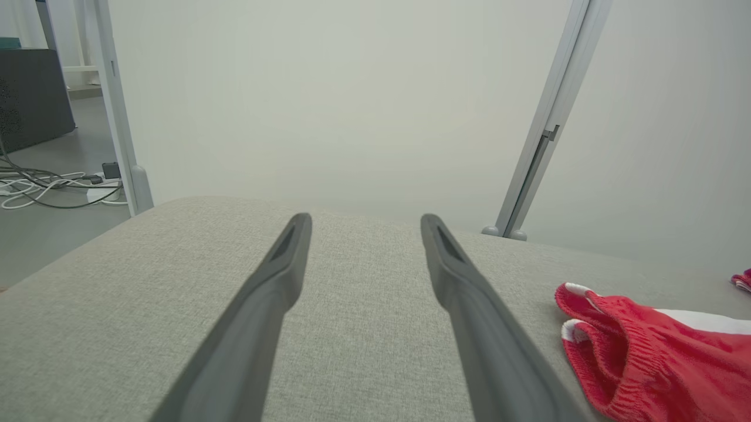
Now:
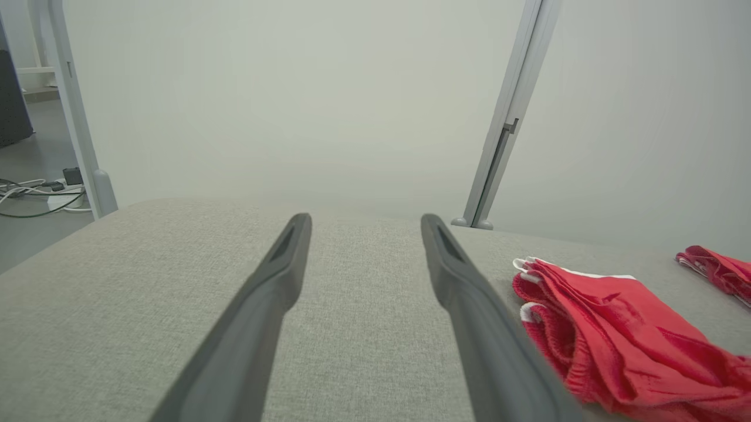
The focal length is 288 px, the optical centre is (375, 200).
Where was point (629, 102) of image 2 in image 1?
[680, 110]
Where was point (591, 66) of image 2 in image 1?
[640, 71]
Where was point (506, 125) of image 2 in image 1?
[545, 132]
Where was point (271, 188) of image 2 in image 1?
[301, 189]
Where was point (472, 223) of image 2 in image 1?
[504, 232]
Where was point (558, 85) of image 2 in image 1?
[604, 91]
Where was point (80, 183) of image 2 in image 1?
[117, 177]
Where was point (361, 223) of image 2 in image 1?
[396, 229]
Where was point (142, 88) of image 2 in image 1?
[181, 87]
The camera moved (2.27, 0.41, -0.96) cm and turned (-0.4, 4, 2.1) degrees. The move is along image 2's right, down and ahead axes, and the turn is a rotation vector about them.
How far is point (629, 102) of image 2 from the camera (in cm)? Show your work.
In image 1: (680, 110)
Lens distortion: too large to triangulate
Estimated depth ≈ 62.1 cm
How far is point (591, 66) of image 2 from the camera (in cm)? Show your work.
In image 1: (640, 71)
Lens distortion: too large to triangulate
Estimated depth ≈ 59.7 cm
